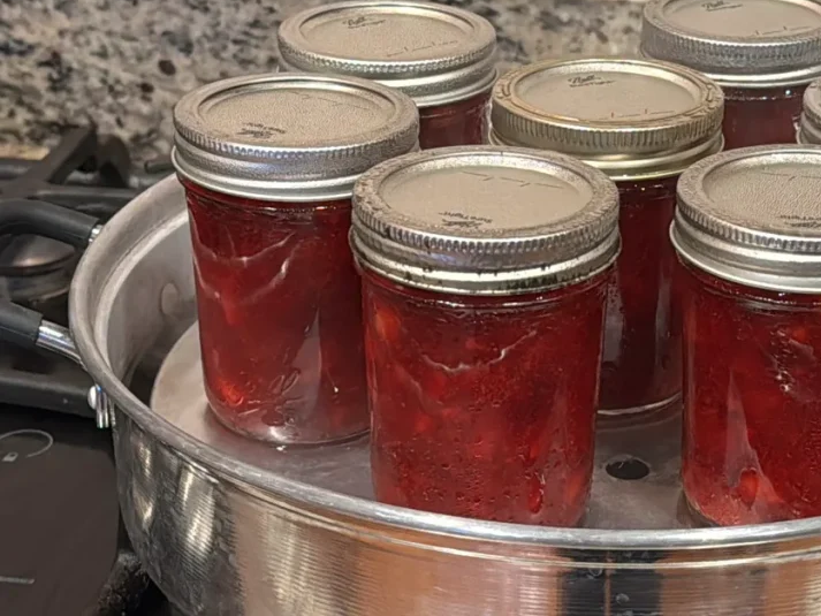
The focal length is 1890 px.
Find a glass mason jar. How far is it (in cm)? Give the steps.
Pixel: (486, 327)
Opposite edges: (483, 146), (486, 518)
Size in pixels = sqrt((486 - 483)^2 + (518 - 146)^2) = 372 px
Physical size ≈ 10.2 cm
Distance from the camera = focal length * physical size / size in pixels = 1890 * 10.2 / 372 = 51.8 cm
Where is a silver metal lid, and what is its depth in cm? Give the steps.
Pixel: (486, 220)
Opposite edges: (354, 220), (616, 222)
Size in pixels = sqrt((616 - 354)^2 + (222 - 220)^2) = 262 px
Physical size ≈ 7.1 cm
Distance from the camera = focal length * physical size / size in pixels = 1890 * 7.1 / 262 = 51.2 cm
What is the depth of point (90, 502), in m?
0.610
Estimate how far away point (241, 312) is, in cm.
57.0
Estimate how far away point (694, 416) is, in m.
0.545
